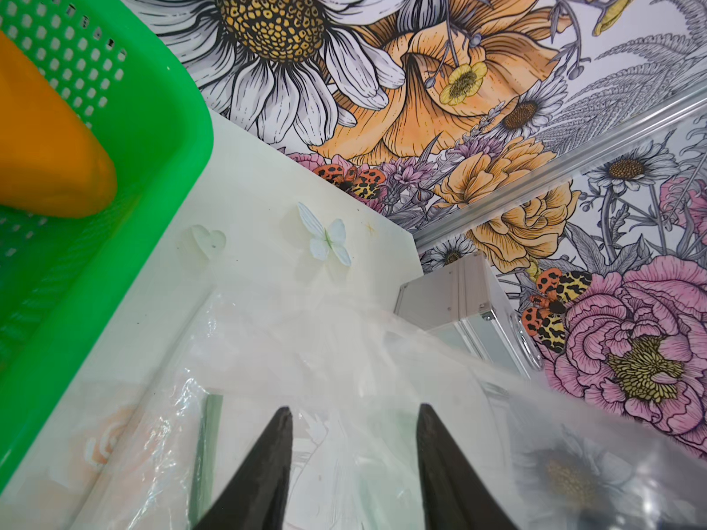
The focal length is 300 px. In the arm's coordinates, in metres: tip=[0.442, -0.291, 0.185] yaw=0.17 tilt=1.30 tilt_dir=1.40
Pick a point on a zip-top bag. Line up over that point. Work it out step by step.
Zip-top bag: pixel (273, 347)
Spot straight below the gripper: (135, 465)
Offset right in the image ≈ 0.087 m
Offset up in the image ≈ 0.100 m
Image right, in the arm's axes = (cos(yaw), sin(yaw)) = (cos(0.17), sin(0.17)) = (0.986, 0.169)
Image up, in the arm's axes = (-sin(yaw), cos(yaw)) = (-0.169, 0.986)
Move = offset right · image right + offset up · image up = 0.087 · (0.986, 0.169) + 0.100 · (-0.169, 0.986) = (0.069, 0.113) m
Goal = tip + move = (0.442, -0.291) + (0.069, 0.113) = (0.511, -0.178) m
Distance to move = √(0.069² + 0.113²) = 0.132 m
Lined up already (within 0.02 m)? 0.132 ≥ 0.02, so no
